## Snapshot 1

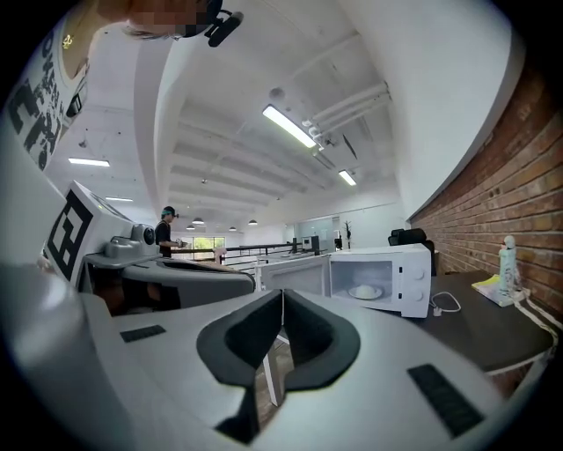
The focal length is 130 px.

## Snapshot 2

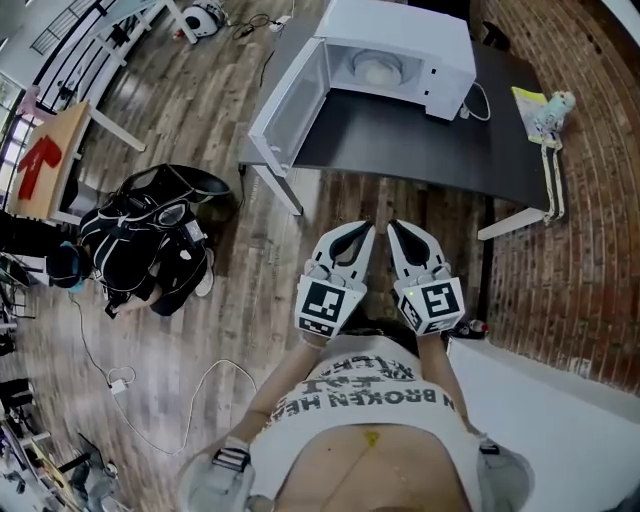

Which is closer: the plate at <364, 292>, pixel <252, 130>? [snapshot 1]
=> plate at <364, 292>
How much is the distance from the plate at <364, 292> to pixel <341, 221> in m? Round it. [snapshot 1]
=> 5.0
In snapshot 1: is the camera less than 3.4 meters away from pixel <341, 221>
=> no
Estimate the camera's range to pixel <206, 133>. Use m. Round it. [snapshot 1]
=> 2.2
